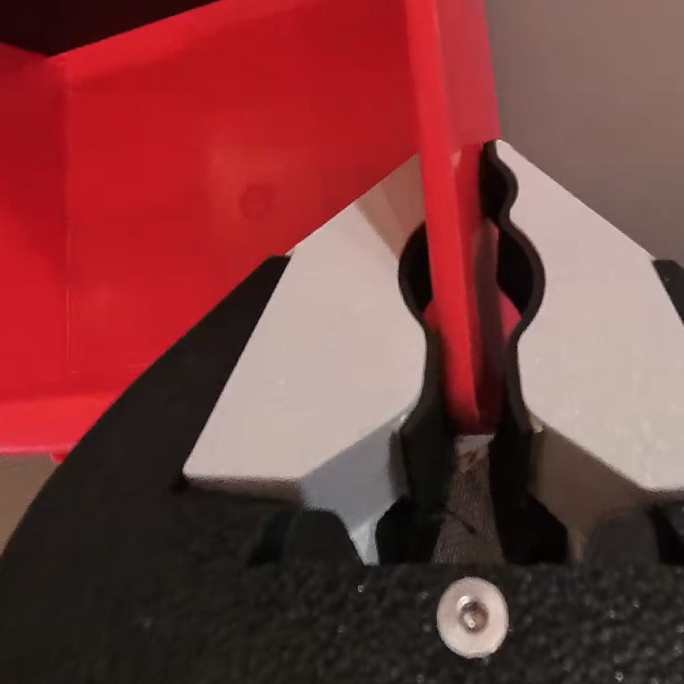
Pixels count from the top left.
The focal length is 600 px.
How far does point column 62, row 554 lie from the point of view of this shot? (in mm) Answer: Around 70mm
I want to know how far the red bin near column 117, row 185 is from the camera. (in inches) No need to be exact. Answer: Around 10in
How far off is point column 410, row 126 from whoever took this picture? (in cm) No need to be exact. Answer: Around 19cm
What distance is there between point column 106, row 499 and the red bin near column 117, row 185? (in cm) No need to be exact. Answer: Around 21cm
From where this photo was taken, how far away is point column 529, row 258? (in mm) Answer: Around 92mm
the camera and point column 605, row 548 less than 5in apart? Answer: Yes
